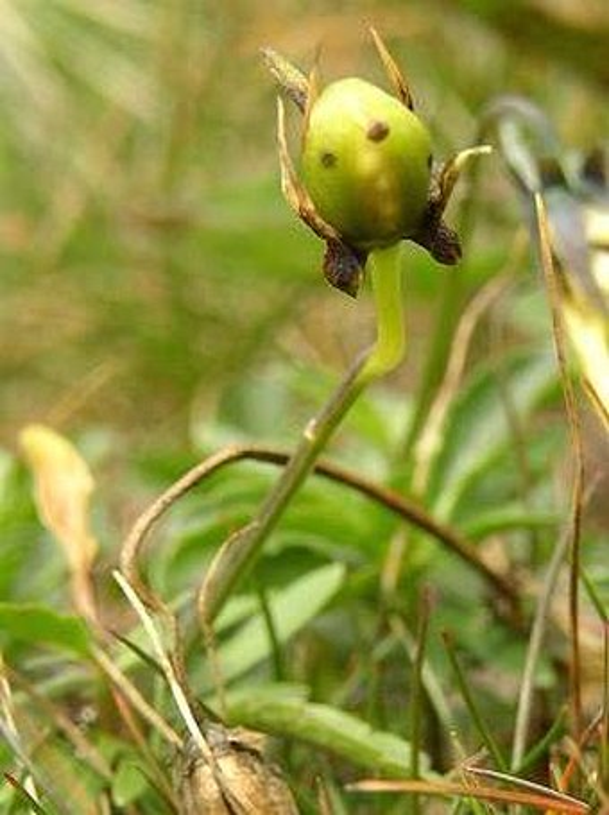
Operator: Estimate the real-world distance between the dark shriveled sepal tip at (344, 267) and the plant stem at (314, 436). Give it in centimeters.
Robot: 2.1
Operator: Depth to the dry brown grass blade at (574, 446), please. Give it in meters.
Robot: 0.171
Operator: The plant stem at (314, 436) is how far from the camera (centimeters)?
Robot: 18.1
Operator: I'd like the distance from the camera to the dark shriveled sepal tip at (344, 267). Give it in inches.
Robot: 6.4
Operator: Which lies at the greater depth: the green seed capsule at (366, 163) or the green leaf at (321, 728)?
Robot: green leaf
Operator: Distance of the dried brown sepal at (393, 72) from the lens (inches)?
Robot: 6.3
